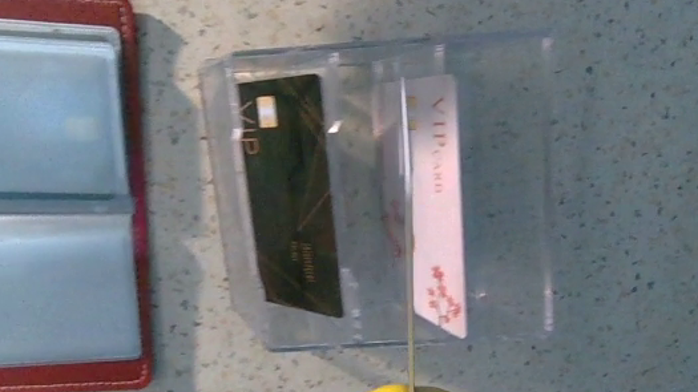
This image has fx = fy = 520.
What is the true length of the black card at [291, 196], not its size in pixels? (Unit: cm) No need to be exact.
Approximately 8 cm.
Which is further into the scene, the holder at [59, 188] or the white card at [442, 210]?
The holder is further away.
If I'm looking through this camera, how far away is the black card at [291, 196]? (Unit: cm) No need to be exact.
The camera is 19 cm from the black card at [291, 196].
